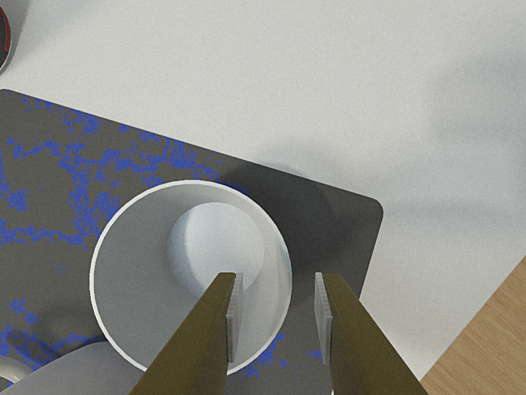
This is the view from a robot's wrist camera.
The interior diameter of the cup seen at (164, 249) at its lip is 8.2 centimeters.
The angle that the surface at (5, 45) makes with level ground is 90 deg.
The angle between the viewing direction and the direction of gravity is 1 deg.
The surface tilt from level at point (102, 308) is 88 deg.
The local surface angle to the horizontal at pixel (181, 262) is 0 deg.
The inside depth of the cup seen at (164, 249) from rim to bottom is 8.1 centimeters.
